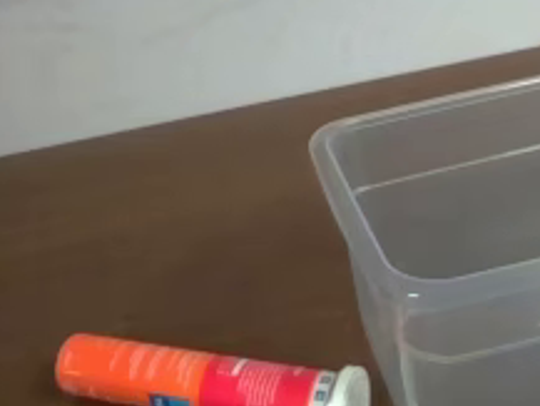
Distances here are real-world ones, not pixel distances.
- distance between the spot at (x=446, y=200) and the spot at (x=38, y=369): 21.4 cm
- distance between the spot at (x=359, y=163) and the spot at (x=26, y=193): 30.0 cm
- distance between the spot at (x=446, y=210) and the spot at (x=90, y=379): 17.9 cm
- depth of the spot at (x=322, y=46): 63.6 cm
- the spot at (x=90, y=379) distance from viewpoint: 35.9 cm
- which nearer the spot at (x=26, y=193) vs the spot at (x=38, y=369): the spot at (x=38, y=369)
